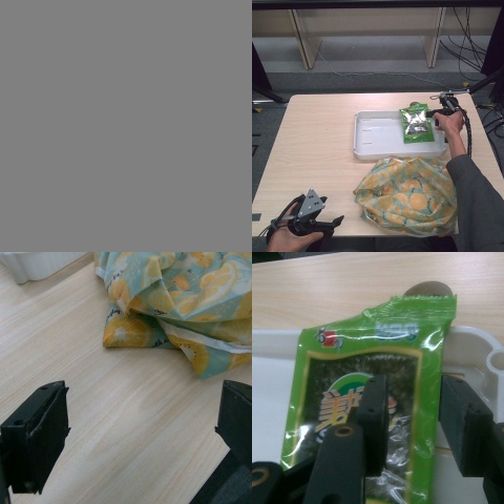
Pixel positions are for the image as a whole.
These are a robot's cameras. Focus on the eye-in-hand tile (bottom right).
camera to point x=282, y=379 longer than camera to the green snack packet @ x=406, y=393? yes
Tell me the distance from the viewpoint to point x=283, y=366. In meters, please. roughly 0.235 m
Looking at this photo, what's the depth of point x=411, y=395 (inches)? roughly 5.3 in
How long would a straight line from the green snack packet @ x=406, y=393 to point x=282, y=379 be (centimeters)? roughly 14.2 cm
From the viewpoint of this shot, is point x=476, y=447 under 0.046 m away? no
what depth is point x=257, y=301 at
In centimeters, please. roughly 30.8 cm
